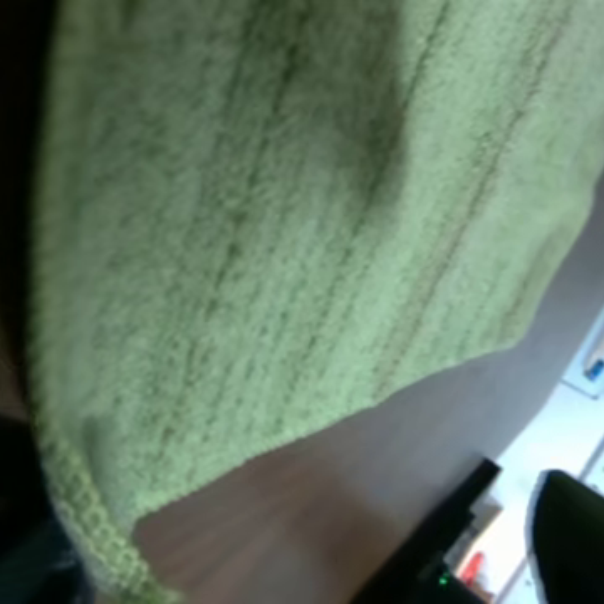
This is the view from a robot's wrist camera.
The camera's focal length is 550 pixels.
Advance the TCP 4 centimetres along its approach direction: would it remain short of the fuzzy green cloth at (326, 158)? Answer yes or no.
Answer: no
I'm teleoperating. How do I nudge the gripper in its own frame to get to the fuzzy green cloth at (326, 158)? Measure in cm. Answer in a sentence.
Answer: In the end effector's frame, the offset from the fingertips to the fuzzy green cloth at (326, 158) is 0.3 centimetres to the right, 5.3 centimetres up and 2.8 centimetres forward.
